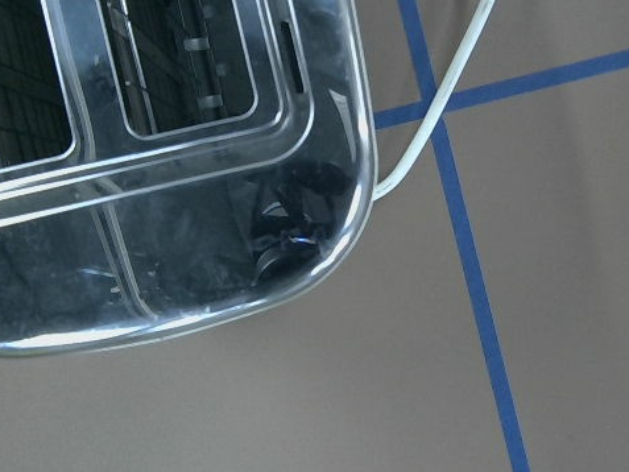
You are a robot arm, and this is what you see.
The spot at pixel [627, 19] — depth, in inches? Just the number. 13.6
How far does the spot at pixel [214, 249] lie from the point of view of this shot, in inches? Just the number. 6.8
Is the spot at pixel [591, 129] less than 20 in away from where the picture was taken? Yes
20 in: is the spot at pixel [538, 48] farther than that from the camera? No
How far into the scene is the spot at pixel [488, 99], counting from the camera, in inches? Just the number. 13.8
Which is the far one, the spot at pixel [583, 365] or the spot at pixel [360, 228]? spot at pixel [583, 365]
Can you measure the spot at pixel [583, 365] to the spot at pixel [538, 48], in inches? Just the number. 7.3
